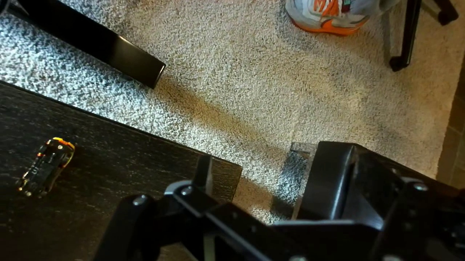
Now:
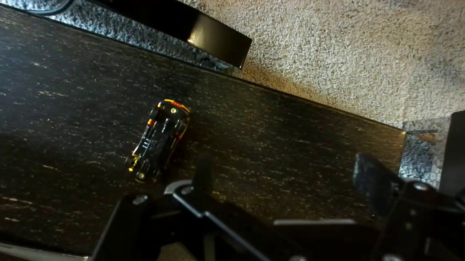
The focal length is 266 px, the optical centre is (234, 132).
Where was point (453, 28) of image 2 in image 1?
[338, 71]
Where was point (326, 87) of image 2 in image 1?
[232, 108]
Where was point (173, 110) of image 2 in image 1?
[59, 146]
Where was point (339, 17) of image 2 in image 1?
[250, 50]
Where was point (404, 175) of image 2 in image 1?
[287, 185]
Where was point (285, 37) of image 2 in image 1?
[201, 61]
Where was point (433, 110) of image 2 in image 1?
[315, 135]
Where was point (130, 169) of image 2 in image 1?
[20, 188]
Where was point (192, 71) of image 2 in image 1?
[81, 115]
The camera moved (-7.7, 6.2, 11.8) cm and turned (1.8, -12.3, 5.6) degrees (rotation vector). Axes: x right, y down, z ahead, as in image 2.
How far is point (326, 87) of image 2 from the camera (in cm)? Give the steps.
Match in image 1: (232, 108)
Lens distortion: small
With the camera's turn undone = (232, 108) rotated by (-1.8, 12.3, -5.6) degrees = (288, 113)
Parallax in x = 288 - 326 = -38 px
Pixels from centre = 288 - 234 = 54 px
Depth = (focal length · move right - pixels from centre · move ahead) / parallax = (266 · (-7.7) - 54 · 11.8) / (-38) = (-2048.2 - 637.2) / (-38) = -2685.4 / (-38) = 70.7 cm
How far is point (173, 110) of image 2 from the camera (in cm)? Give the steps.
Match in image 1: (59, 146)
Lens distortion: small
With the camera's turn undone = (59, 146) rotated by (-1.8, 12.3, -5.6) degrees = (134, 165)
Parallax in y = 165 - 110 = 55 px
Pixels from centre = 165 - 132 = 33 px
Depth = (focal length · move down - pixels from centre · move ahead) / parallax = (266 · 6.2 - 33 · 11.8) / 55 = (1649.2 - 389.4) / 55 = 1259.8 / 55 = 22.9 cm
